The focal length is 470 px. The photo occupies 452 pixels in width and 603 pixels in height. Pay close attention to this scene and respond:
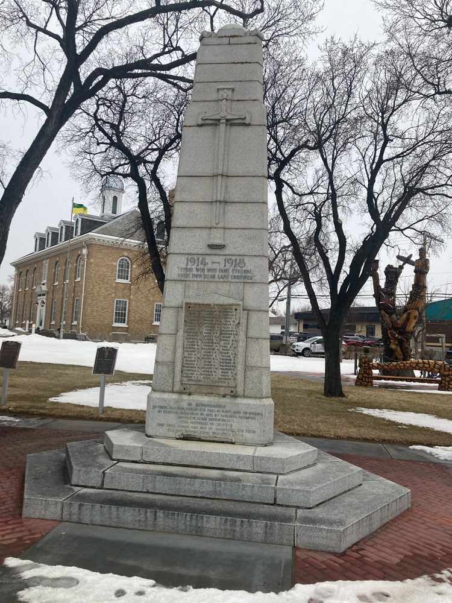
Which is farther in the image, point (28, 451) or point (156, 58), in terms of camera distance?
point (156, 58)

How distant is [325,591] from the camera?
3260mm

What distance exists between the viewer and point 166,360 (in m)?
5.64

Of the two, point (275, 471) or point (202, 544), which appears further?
point (275, 471)

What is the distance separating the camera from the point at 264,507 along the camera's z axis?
429 centimetres

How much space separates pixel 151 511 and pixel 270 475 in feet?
4.07

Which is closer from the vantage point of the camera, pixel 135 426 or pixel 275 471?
pixel 275 471

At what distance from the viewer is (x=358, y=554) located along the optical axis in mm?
3898

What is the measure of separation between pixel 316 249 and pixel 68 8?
11.0 metres

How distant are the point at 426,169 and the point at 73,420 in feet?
38.0

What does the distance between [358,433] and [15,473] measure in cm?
636

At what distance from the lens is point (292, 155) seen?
14.2 metres

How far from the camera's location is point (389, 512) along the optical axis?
4.65 meters

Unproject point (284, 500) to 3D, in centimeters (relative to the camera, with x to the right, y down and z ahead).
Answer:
(54, 183, 435)

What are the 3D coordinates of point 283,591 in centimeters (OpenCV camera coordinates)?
(40, 200, 325)

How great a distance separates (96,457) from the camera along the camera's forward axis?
5.13 meters

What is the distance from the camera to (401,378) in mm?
20031

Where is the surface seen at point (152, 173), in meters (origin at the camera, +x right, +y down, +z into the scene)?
(-2.30, -4.01, 14.80)

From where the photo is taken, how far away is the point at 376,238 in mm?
13891

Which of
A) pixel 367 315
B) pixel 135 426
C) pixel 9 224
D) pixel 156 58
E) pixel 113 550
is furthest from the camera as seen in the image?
pixel 367 315

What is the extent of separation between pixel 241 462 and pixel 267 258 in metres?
2.41

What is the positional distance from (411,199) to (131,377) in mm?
11830

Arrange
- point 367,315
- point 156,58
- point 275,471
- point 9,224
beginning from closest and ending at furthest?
point 275,471, point 9,224, point 156,58, point 367,315
